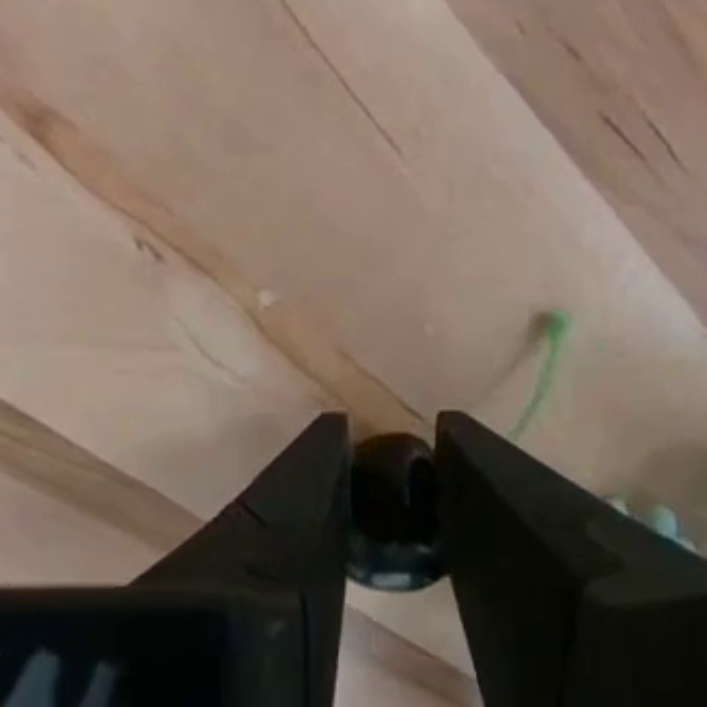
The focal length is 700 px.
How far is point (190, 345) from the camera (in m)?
0.11
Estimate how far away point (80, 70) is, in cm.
8.9
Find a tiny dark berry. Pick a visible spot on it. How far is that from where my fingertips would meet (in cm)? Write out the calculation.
Where the fingertips would meet: pixel (401, 440), depth ~ 10.9 cm
Tiny dark berry: pixel (386, 514), depth ~ 11.0 cm
Ahead = object depth - fingertip depth = 11.0 - 10.9 = 0.1 cm
Right of the fingertips ~ -0.2 cm
Down from the fingertips ~ 1.2 cm
Distance = sqrt(ahead**2 + right**2 + down**2) = sqrt(0.1**2 + (-0.2)**2 + 1.2**2) = 1.2 cm
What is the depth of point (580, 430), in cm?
13.2
